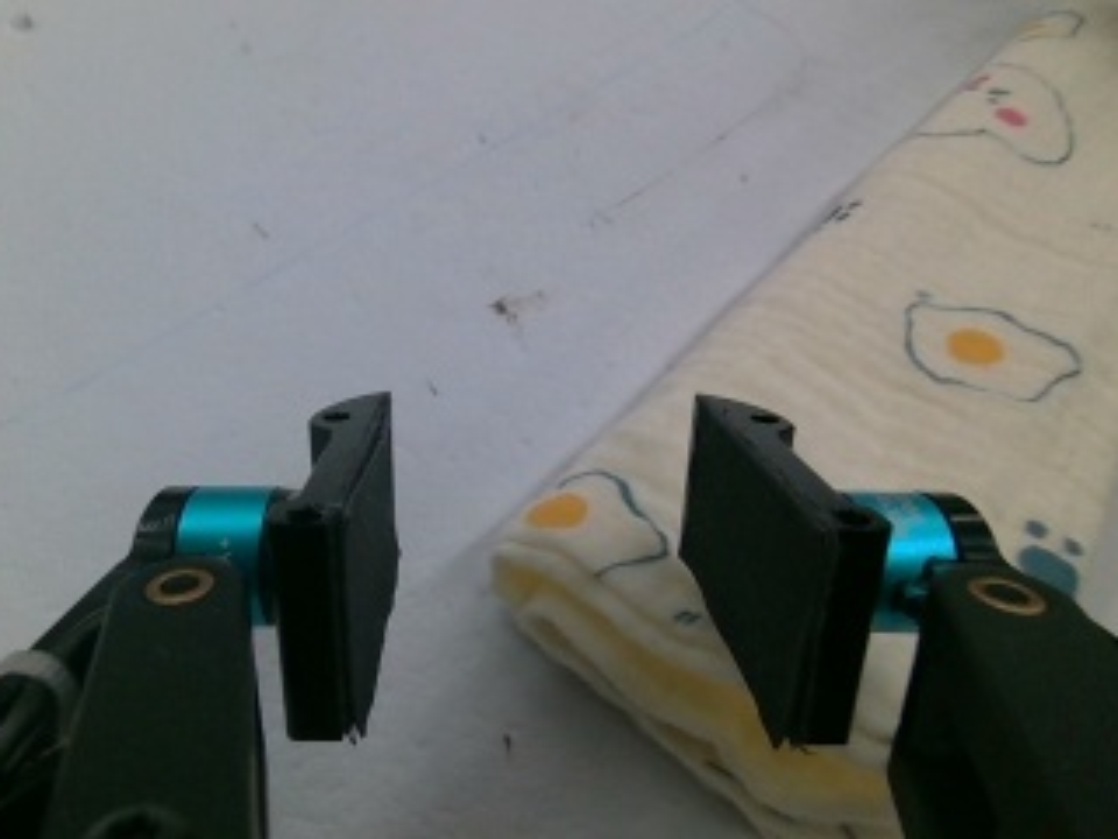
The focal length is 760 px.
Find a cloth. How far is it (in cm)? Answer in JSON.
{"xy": [955, 333], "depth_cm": 15.2}
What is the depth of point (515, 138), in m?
0.202
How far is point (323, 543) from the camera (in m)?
0.072
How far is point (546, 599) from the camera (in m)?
0.120
